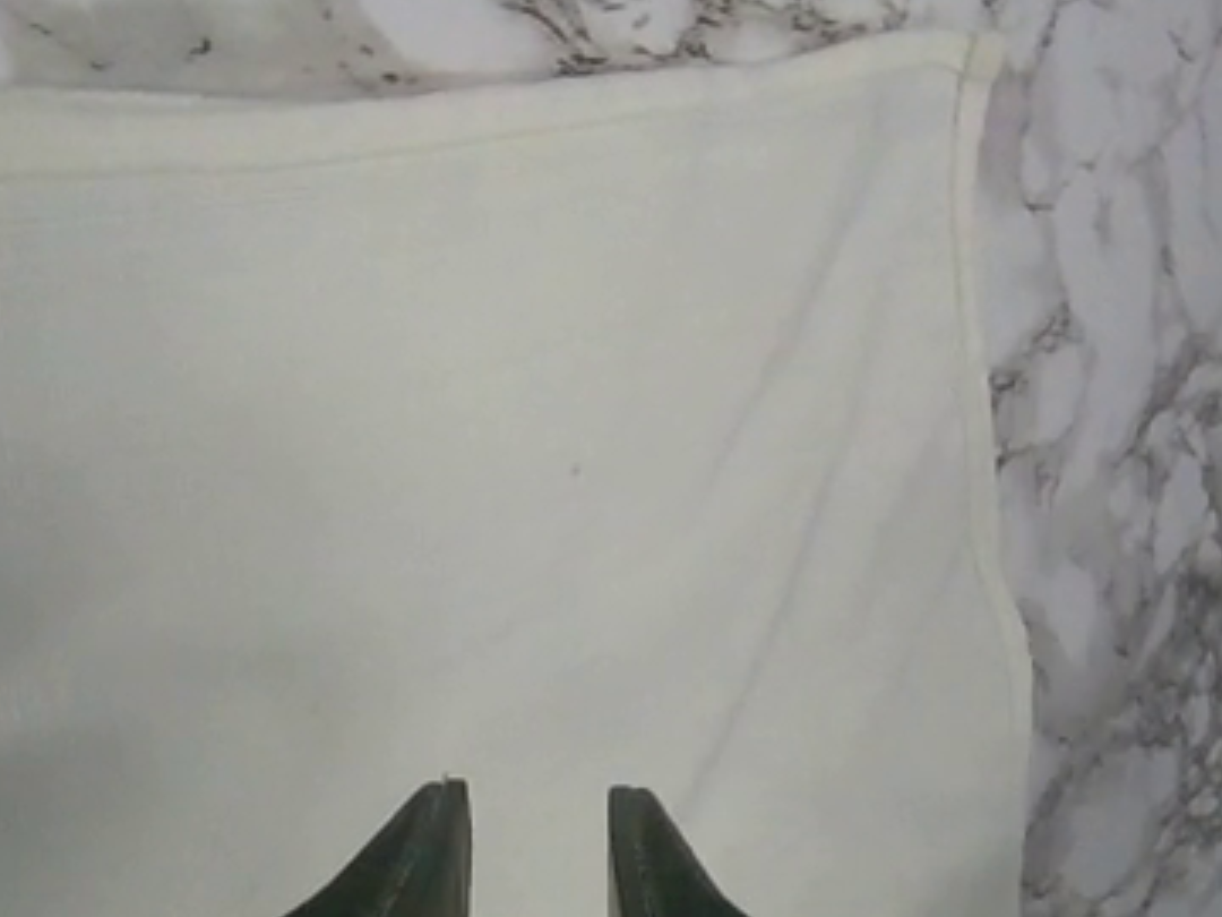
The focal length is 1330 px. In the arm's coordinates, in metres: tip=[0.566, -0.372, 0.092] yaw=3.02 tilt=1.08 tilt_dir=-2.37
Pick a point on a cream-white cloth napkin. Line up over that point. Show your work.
Cream-white cloth napkin: pixel (35, 494)
Going straight down, the gripper lands at: (206, 741)
Offset right in the picture ≈ -0.025 m
Offset up in the picture ≈ 0.036 m
Picture right, in the arm's axes = (cos(yaw), sin(yaw)) = (cos(3.02), sin(3.02)) = (-0.993, 0.121)
Picture up, in the arm's axes = (-sin(yaw), cos(yaw)) = (-0.121, -0.993)
Move = offset right × picture right + offset up × picture up = -0.025 × (-0.993, 0.121) + 0.036 × (-0.121, -0.993) = (0.020, -0.039) m
Target = tip + move = (0.566, -0.372) + (0.020, -0.039) = (0.586, -0.411) m
Length of the move = √(0.020² + (-0.039)²) = 0.044 m
Lined up before the move (within 0.02 m)? 0.044 ≥ 0.02, so no
